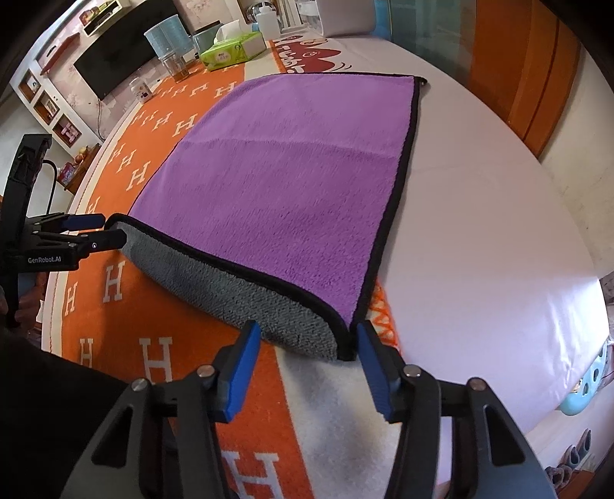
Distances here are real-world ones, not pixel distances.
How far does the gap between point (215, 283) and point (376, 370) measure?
11.1cm

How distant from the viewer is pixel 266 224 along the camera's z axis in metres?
0.171

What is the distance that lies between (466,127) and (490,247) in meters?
0.154

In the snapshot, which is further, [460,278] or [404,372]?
[460,278]

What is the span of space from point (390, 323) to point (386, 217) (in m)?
0.071

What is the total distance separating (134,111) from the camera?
0.485 metres

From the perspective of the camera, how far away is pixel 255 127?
22.8cm

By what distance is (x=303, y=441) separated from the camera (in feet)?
0.372

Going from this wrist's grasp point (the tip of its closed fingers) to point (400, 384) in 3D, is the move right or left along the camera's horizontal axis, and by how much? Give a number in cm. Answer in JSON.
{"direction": "right", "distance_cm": 3.2}

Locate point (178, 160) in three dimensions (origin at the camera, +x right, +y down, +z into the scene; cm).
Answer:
(-16.1, -12.8, 24.0)

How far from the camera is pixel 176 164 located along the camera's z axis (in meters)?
0.237

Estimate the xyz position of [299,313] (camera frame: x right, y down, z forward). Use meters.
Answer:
(-0.005, 0.026, 0.123)

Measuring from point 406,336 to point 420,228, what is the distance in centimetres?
7.5

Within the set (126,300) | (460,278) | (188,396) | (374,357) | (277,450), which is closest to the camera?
(188,396)

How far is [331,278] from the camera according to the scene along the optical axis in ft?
0.478

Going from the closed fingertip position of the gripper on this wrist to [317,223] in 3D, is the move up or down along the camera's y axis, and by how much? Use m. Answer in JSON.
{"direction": "up", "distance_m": 0.064}

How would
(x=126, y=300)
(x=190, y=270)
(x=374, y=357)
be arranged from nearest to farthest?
(x=374, y=357) < (x=190, y=270) < (x=126, y=300)

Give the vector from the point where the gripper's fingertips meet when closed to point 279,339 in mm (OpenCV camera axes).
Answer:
(-18, 7, 1)

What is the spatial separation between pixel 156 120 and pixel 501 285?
61.3 cm

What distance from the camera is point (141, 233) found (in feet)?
0.596

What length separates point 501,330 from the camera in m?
0.113

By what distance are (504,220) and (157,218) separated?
323 millimetres

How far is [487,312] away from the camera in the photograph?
0.120 metres

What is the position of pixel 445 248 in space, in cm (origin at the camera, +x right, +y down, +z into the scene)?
(9.5, -1.1, 14.3)

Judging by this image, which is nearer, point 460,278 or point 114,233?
point 460,278

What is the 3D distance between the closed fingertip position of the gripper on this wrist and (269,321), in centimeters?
2.3

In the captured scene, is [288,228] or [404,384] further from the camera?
[288,228]
